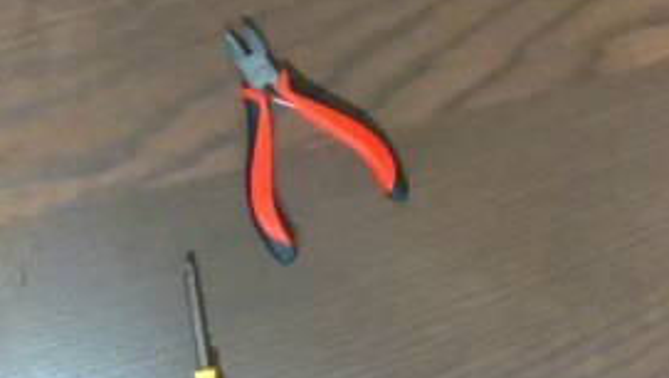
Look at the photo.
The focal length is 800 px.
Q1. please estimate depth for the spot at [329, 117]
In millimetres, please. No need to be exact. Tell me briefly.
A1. Seen from the camera, the spot at [329, 117] lies at a depth of 372 mm.

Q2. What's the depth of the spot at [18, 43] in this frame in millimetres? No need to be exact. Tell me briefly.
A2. The z-distance from the camera to the spot at [18, 43] is 356 mm.

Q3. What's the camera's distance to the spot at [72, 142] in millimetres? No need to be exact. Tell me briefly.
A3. The spot at [72, 142] has a depth from the camera of 360 mm.

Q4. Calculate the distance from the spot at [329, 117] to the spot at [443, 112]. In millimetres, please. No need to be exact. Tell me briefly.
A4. The estimated distance from the spot at [443, 112] to the spot at [329, 117] is 57 mm.

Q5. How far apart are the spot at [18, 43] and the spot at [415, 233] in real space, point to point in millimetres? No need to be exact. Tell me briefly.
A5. The distance separating the spot at [18, 43] and the spot at [415, 233] is roughly 206 mm.

